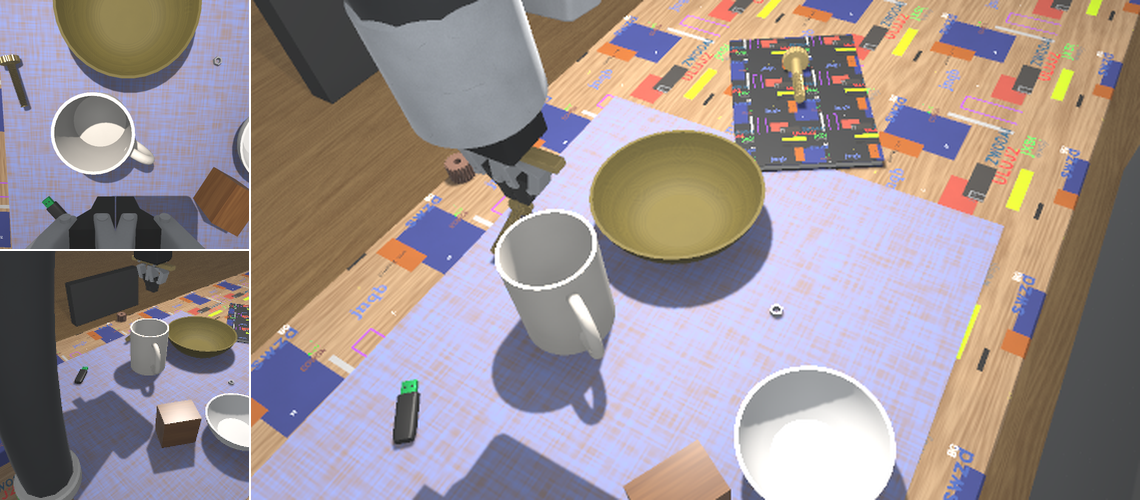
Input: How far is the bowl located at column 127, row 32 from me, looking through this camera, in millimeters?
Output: 257
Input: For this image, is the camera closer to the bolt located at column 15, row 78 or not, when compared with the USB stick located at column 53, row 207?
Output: yes
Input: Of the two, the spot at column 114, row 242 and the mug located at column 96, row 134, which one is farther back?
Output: mug located at column 96, row 134
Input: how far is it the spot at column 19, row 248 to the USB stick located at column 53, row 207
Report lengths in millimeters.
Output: 91
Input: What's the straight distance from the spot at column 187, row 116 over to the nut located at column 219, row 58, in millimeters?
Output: 86
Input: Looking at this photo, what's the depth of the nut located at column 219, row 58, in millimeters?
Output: 269
